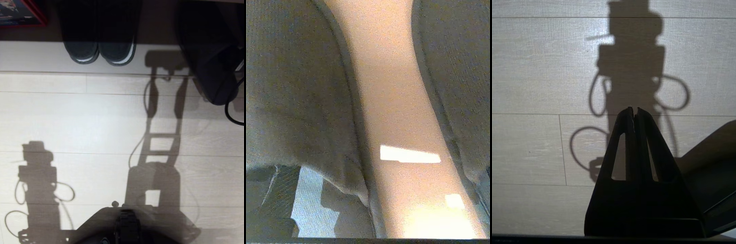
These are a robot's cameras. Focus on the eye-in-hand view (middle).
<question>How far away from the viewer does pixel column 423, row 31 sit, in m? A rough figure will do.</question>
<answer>0.13 m</answer>
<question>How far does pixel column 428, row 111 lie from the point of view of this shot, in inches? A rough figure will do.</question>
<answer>5 in</answer>
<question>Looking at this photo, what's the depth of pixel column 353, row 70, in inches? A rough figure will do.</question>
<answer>6 in</answer>
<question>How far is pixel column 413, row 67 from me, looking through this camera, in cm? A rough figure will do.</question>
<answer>14 cm</answer>
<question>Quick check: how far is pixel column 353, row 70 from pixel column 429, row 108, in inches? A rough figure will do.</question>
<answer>2 in</answer>
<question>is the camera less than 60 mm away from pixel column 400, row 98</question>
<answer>nope</answer>
